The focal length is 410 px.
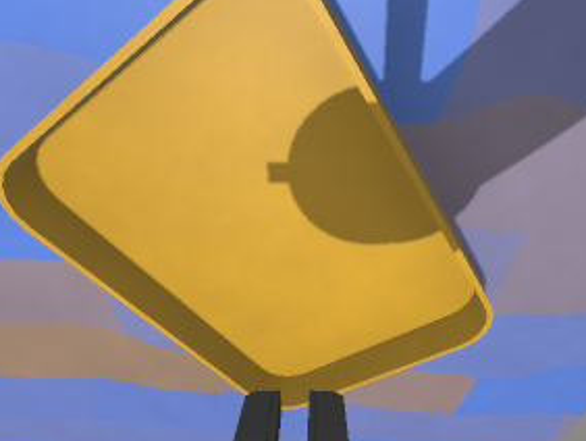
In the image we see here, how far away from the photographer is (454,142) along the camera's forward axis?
0.189 meters

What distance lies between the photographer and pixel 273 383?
0.282 m

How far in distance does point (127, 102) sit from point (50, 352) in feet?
0.671

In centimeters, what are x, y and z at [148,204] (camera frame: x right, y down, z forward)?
(-7.2, -0.6, 21.9)

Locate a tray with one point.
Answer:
[250,194]

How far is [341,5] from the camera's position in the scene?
6.51 inches

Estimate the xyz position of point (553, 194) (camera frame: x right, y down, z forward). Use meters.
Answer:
(0.134, -0.013, 0.198)

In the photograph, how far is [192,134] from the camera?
0.643 ft

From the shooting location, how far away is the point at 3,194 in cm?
19.3

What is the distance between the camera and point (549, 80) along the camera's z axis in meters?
0.171

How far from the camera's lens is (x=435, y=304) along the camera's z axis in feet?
0.788

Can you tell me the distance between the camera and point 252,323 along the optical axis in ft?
0.858
